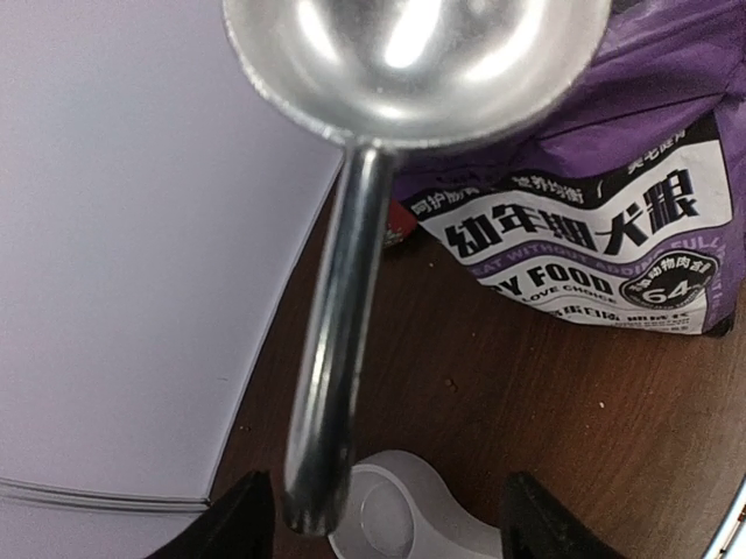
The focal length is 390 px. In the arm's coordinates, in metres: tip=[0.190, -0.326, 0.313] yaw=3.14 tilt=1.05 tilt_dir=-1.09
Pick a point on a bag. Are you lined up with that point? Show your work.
Bag: at (599, 218)
Spot straight below the gripper: (592, 460)
Offset right in the image ≈ 0.062 m
Offset up in the image ≈ 0.097 m
Image right, in the arm's axes = (cos(yaw), sin(yaw)) = (cos(3.14), sin(3.14)) = (-1.000, 0.002)
Image up, in the arm's axes = (-sin(yaw), cos(yaw)) = (-0.002, -1.000)
Move = offset right * image right + offset up * image up = 0.062 * (-1.000, 0.002) + 0.097 * (-0.002, -1.000) = (-0.062, -0.097) m
Target = tip + move = (0.190, -0.326) + (-0.062, -0.097) = (0.128, -0.423) m
Distance to move = sqrt((-0.062)^2 + (-0.097)^2) = 0.115 m
Lined up (within 0.02 m)? 0.115 >= 0.02, so no
